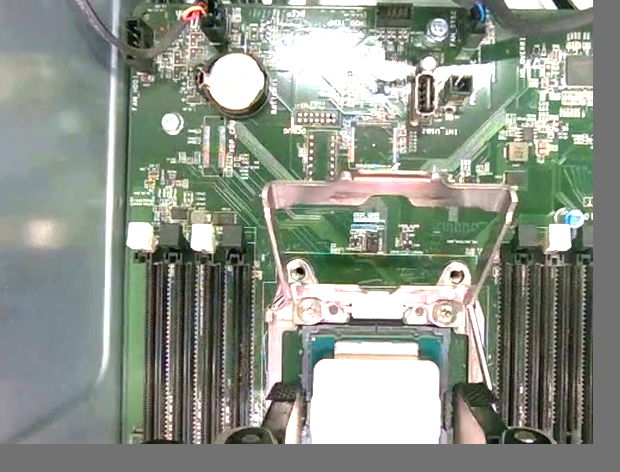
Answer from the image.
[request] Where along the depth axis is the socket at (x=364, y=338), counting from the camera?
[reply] 163 millimeters
